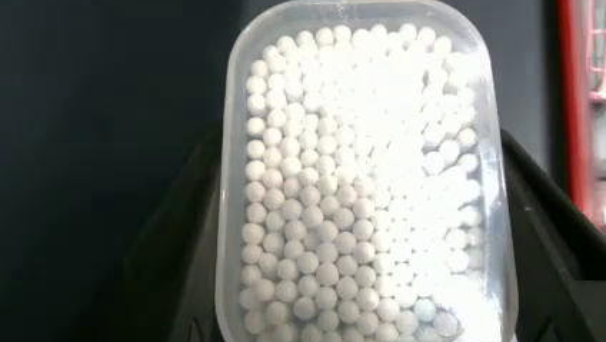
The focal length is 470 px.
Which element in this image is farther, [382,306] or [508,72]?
[508,72]

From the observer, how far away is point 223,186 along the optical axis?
0.108 metres

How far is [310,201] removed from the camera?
10.5 cm

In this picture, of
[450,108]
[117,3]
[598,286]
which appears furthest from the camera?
[117,3]

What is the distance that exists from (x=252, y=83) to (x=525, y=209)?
0.068 meters

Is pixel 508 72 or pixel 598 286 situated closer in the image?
pixel 598 286

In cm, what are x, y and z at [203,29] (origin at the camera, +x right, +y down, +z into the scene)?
(-4.8, -6.9, 22.9)

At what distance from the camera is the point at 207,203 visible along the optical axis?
0.343 ft

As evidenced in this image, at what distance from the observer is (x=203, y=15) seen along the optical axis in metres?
0.232

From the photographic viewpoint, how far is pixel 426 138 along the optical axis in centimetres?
10.6

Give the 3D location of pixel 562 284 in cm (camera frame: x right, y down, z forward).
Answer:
(4.7, 2.0, 8.4)

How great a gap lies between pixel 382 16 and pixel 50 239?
0.579 ft

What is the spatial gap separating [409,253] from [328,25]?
2.31 inches

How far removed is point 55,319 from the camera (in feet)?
0.662

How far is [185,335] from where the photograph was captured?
0.288ft

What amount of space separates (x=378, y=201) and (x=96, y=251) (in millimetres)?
149

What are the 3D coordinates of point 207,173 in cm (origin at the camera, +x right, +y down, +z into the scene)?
(-2.2, 0.1, 11.0)

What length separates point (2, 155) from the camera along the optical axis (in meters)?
0.232

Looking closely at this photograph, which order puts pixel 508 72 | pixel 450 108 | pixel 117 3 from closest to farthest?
1. pixel 450 108
2. pixel 508 72
3. pixel 117 3

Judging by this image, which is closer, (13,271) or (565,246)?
(565,246)

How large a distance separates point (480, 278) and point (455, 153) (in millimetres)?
27

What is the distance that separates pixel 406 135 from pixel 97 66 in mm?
187

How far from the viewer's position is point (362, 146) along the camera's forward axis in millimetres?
107
